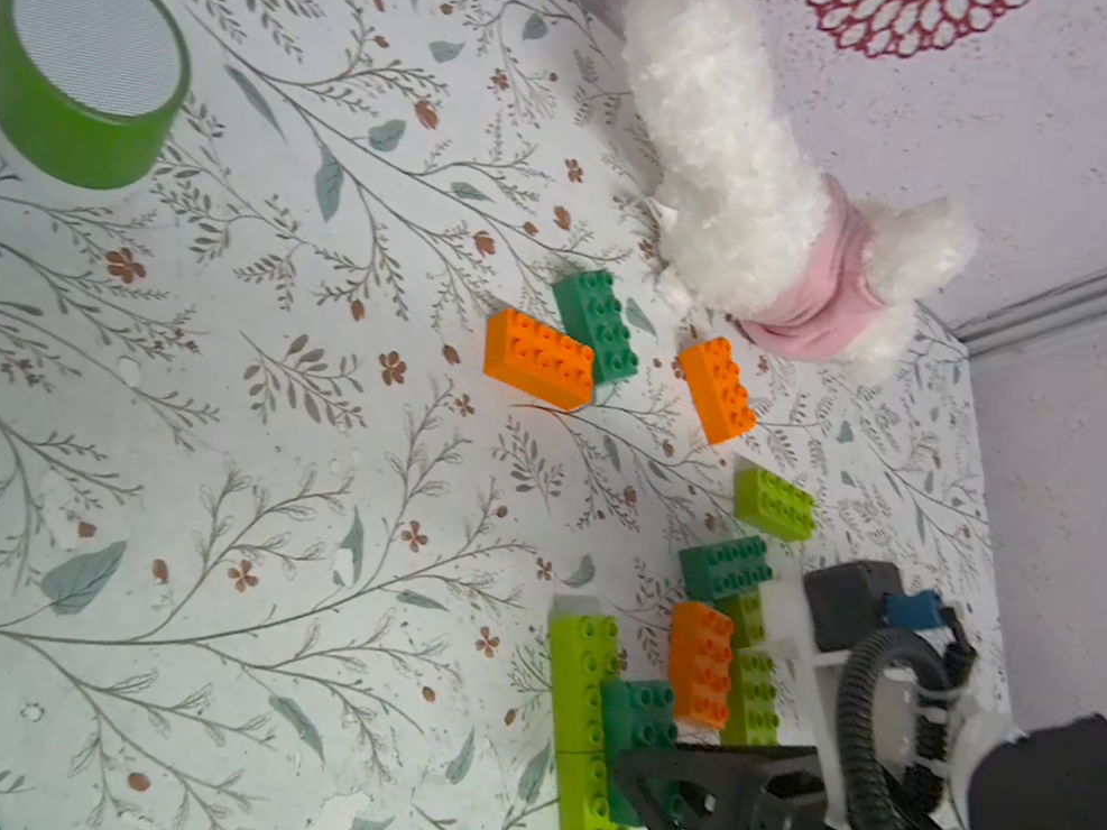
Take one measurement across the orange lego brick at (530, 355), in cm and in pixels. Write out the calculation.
Physical size ≈ 6.5 cm
Edge pixels: (488, 336), (593, 385)
Size in pixels = sqrt((593 - 488)^2 + (385 - 336)^2) = 116 px
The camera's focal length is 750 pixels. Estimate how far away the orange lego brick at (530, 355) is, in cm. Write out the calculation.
Depth = focal length * physical size / size in pixels = 750 * 6.5 / 116 = 42.0 cm
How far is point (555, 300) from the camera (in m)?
0.45
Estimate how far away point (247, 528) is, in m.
0.31
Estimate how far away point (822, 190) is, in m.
0.46
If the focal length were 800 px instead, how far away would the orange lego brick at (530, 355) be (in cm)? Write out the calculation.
Depth = focal length * physical size / size in pixels = 800 * 6.5 / 116 = 44.8 cm
